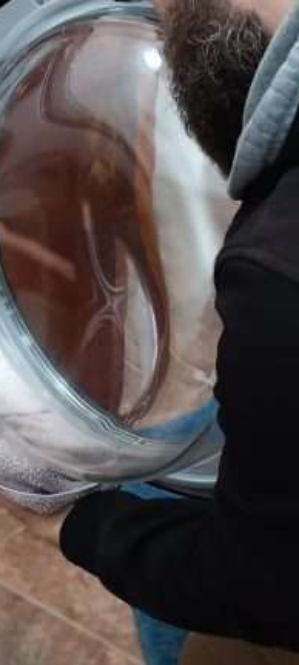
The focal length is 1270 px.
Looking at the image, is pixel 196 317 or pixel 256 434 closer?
pixel 256 434

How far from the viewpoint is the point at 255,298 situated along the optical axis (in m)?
0.71

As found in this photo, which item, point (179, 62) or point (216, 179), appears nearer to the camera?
point (179, 62)

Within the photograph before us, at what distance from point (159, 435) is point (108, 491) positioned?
0.61ft

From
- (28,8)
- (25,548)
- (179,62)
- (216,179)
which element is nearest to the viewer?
(179,62)

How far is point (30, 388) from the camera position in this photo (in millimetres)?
1192

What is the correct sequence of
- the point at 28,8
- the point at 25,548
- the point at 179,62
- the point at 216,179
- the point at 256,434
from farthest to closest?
the point at 25,548
the point at 216,179
the point at 28,8
the point at 179,62
the point at 256,434

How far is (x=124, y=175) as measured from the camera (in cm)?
130

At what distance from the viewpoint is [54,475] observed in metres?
1.12

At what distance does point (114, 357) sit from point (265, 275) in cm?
64

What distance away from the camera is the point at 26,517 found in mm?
1164

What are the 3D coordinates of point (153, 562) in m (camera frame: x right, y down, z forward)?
(0.00, 0.17, 0.94)

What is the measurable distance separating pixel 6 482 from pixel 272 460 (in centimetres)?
41

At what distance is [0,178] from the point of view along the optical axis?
1213mm

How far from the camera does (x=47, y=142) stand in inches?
49.1

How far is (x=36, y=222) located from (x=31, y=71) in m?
0.21

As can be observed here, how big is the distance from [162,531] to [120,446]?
9.8 inches

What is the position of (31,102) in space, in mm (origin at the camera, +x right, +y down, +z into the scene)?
(-111, -216, 1180)

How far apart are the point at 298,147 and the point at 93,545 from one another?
397 mm

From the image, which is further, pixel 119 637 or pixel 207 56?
pixel 119 637

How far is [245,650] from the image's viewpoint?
4.13 ft

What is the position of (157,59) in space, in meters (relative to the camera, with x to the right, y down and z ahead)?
(0.01, -0.26, 1.18)

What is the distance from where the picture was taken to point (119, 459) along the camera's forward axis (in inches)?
46.8
